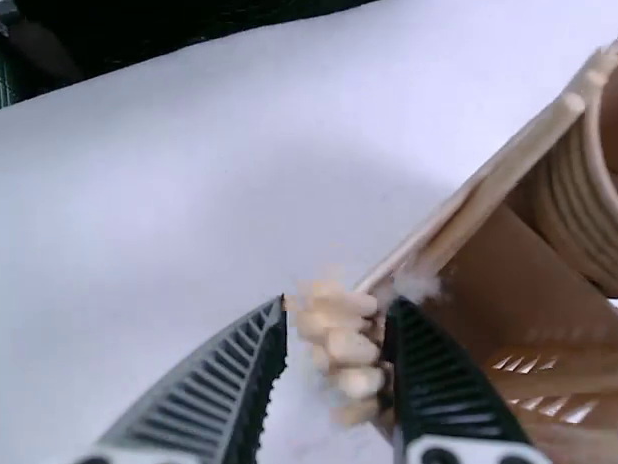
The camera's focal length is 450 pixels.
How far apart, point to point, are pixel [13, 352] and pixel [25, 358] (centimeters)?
0.9 cm
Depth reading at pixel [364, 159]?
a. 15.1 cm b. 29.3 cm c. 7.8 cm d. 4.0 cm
b.
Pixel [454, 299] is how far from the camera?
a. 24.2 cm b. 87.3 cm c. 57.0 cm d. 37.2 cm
a.
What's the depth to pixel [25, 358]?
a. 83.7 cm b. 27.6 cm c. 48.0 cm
b.
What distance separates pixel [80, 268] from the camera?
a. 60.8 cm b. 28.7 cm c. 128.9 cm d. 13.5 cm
b.
